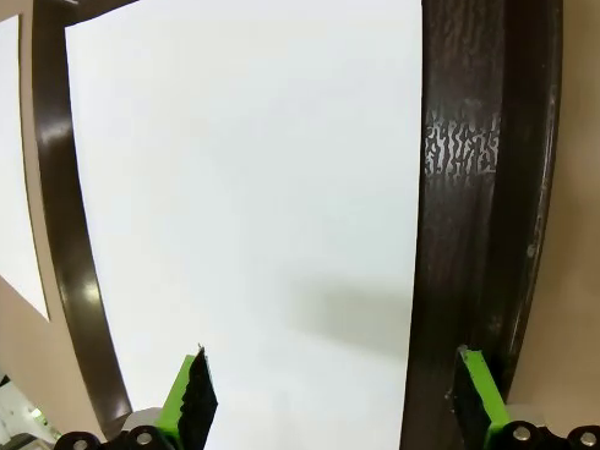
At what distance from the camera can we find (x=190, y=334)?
0.254 m

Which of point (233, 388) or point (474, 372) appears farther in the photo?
point (233, 388)

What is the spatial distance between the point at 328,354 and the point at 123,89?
18.0 centimetres

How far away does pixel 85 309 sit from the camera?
0.976 ft

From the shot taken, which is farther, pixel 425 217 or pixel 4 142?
pixel 4 142

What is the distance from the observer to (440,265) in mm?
156

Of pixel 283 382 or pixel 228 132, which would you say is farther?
pixel 283 382

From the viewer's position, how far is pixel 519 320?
129mm

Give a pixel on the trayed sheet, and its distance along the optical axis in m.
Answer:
[255,203], 0.198 m

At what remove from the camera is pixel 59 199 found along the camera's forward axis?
271mm

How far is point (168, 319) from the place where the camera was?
0.262m

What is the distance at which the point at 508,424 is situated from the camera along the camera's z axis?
0.088 metres

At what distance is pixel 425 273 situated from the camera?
159 mm

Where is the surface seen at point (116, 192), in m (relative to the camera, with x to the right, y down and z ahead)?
(-0.112, -0.020, 0.254)

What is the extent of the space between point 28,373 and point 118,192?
1.489 ft

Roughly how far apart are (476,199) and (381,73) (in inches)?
2.20

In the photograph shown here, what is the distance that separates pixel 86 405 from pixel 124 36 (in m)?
0.382

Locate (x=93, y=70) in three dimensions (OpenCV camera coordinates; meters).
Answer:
(-0.128, -0.095, 0.241)
